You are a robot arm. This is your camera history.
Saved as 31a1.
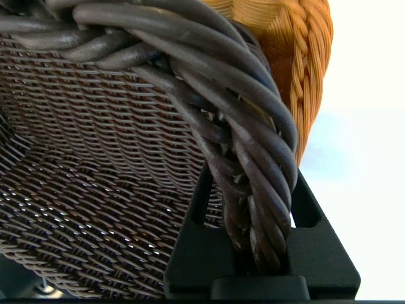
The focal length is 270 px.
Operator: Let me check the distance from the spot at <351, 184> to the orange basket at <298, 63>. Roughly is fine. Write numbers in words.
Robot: Seven inches
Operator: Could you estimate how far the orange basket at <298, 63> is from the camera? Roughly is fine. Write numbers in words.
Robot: Four inches
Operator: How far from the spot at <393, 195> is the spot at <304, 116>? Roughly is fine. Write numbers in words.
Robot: Seven inches
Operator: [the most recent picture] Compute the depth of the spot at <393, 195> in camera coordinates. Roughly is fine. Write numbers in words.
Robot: Nine inches
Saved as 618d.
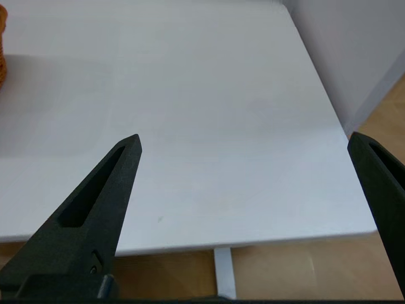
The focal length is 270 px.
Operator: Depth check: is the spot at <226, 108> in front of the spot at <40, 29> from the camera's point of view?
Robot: Yes
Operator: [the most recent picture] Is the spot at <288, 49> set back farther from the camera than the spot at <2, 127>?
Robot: Yes
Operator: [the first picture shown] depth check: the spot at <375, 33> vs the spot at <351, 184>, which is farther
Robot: The spot at <351, 184>
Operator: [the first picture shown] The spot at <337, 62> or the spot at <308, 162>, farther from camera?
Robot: The spot at <308, 162>
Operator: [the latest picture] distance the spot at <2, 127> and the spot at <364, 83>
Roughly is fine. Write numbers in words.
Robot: Twenty-two inches
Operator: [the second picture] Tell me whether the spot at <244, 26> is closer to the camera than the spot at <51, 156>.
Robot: No
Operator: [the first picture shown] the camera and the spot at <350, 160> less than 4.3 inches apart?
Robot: No
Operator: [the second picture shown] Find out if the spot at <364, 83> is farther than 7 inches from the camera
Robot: Yes
